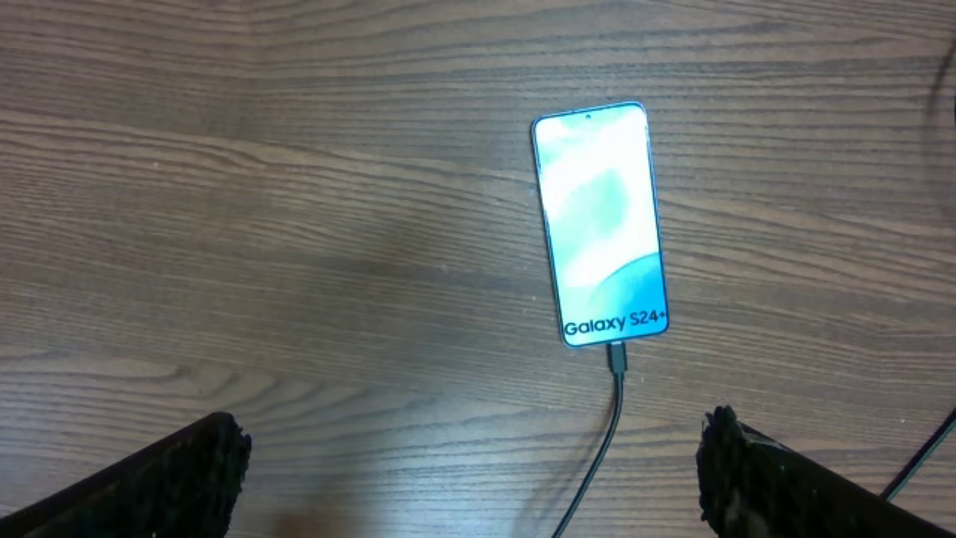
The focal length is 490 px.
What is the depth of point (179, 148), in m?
0.325
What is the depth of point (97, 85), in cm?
32.0
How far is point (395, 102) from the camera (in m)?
0.323
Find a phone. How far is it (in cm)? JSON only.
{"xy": [592, 142], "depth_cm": 31.9}
